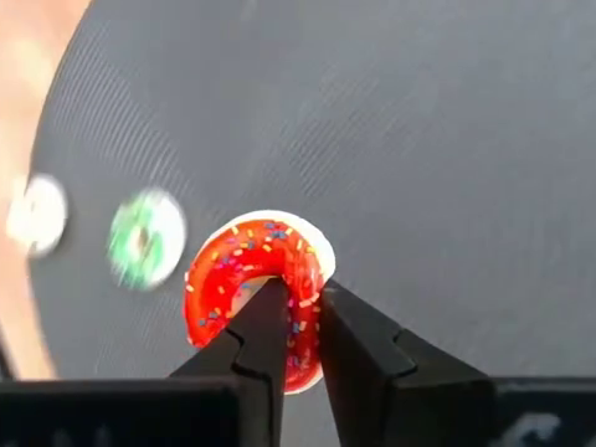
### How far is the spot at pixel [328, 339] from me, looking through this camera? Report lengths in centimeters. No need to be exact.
9

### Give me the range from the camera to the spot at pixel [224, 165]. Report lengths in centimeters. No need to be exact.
22

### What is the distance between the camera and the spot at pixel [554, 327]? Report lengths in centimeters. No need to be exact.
15

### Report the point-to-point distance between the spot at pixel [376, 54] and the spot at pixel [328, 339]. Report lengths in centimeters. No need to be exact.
14

